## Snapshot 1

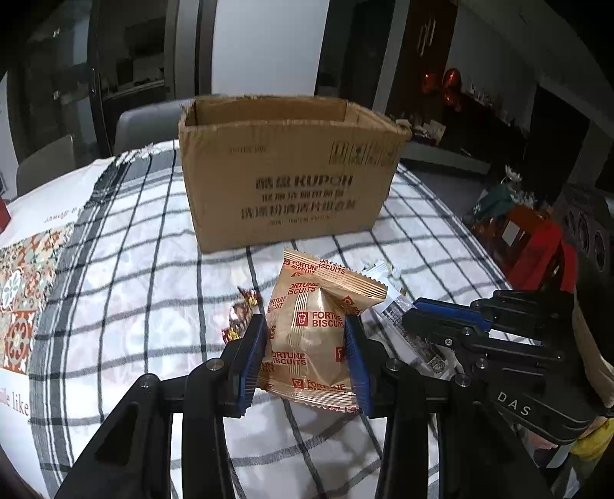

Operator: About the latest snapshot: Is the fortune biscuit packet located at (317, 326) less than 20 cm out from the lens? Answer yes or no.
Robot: yes
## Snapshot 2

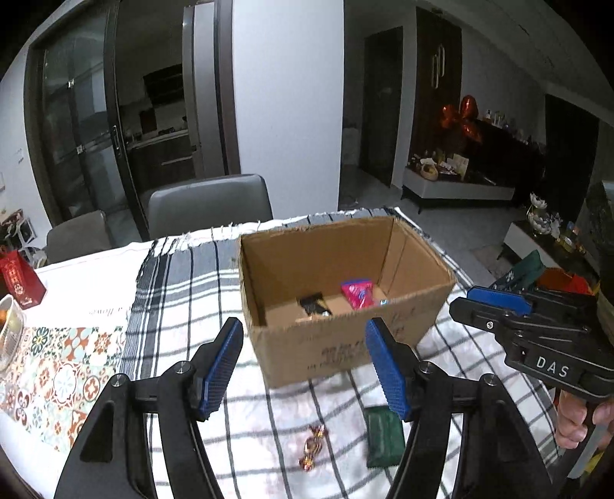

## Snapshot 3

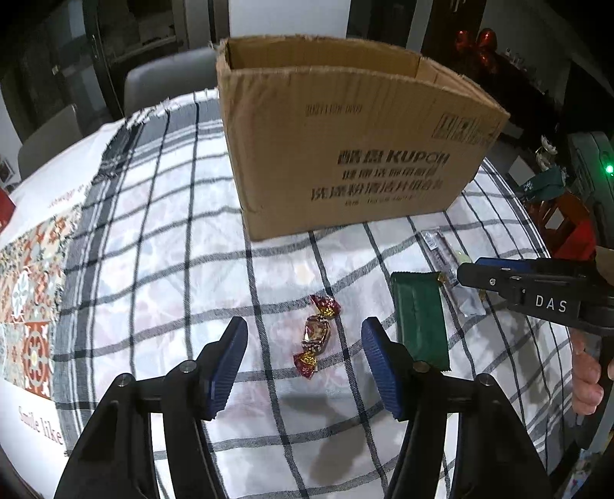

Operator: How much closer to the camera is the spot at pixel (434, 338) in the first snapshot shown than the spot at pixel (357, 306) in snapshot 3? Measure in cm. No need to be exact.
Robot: 7 cm
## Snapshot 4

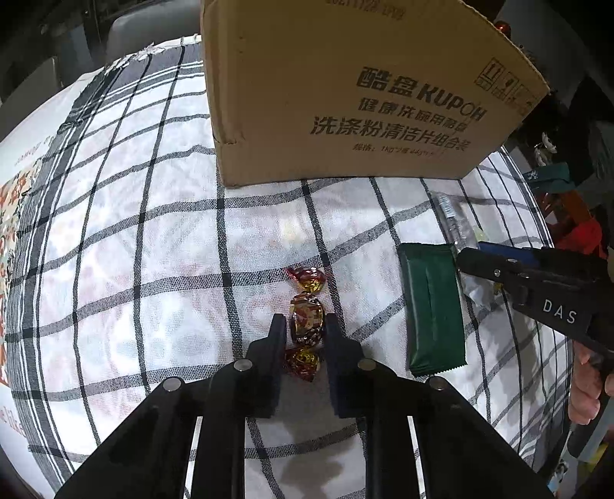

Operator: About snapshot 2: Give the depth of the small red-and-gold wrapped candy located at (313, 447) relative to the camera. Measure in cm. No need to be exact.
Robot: 20 cm
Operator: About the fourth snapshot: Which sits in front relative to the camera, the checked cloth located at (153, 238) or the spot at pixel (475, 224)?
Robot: the checked cloth located at (153, 238)
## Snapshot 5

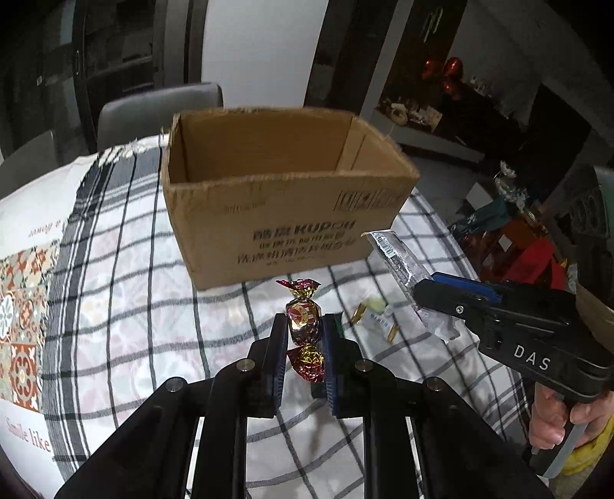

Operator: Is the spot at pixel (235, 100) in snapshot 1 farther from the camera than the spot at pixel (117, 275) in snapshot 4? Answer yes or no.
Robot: yes
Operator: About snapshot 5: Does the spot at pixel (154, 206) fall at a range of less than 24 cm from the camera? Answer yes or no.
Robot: no
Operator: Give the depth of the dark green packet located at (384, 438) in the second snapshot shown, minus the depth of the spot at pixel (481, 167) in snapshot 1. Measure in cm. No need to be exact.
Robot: -222 cm
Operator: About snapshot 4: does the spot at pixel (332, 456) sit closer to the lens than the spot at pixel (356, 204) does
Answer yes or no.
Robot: yes
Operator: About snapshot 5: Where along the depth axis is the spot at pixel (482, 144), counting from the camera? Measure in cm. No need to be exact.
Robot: 236 cm
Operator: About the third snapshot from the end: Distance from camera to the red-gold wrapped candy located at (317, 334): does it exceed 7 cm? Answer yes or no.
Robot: yes
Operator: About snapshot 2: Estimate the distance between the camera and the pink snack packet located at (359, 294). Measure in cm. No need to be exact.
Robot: 36 cm
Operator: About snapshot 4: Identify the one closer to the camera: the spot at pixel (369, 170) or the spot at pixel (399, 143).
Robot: the spot at pixel (399, 143)
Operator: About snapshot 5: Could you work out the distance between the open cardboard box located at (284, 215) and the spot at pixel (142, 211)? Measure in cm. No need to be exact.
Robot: 26 cm
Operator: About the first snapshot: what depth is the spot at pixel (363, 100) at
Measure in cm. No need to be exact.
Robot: 234 cm
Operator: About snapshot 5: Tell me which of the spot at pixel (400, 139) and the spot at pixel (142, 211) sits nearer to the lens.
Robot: the spot at pixel (142, 211)
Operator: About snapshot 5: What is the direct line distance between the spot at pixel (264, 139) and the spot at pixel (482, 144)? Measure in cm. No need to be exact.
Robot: 369 cm
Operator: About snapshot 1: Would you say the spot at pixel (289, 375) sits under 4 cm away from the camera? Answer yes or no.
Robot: no
